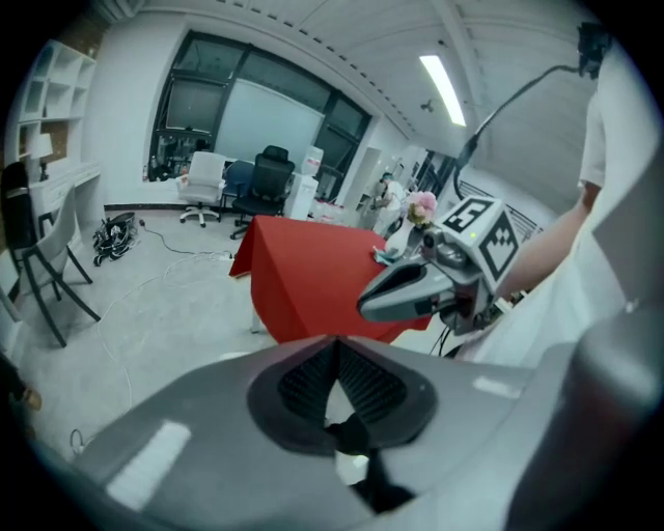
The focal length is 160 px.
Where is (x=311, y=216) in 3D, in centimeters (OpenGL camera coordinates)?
(-44.3, 84.8, -299.4)

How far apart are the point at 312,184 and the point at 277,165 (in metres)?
0.722

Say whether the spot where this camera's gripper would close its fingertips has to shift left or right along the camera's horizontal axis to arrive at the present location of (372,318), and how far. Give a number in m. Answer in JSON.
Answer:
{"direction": "right", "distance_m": 0.036}

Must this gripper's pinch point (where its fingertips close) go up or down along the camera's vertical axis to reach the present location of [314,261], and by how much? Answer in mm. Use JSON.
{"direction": "up", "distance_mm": 46}

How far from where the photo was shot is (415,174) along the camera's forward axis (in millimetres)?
4319

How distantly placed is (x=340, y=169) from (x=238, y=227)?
256.8cm

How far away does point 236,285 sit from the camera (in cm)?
117.3

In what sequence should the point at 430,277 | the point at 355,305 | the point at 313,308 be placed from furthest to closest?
the point at 355,305
the point at 313,308
the point at 430,277

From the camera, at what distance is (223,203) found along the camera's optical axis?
202.5 cm

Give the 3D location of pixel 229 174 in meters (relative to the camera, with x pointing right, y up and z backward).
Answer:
(-1.469, 1.192, -1.807)

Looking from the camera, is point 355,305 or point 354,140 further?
point 354,140

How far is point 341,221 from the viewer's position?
3.386 metres

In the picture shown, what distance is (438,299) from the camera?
14.6cm

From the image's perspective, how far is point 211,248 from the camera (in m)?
1.385

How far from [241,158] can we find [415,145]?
4.078 metres

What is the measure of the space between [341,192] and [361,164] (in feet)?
2.542

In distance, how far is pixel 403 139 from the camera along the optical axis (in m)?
3.273

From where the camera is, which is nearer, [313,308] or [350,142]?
[313,308]

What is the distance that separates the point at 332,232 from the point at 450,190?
847.6 centimetres

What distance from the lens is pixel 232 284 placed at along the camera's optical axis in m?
1.170

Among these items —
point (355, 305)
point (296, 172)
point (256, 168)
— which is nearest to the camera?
point (355, 305)

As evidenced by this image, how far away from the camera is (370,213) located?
340.5 cm

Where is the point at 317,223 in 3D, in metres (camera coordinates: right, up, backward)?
(-0.082, 0.181, -0.773)

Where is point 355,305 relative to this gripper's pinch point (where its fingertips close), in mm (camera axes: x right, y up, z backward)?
(44, -60, -265)

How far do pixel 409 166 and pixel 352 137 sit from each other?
7.019ft

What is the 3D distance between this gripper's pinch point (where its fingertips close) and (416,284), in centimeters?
9.8

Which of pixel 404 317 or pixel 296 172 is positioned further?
pixel 296 172
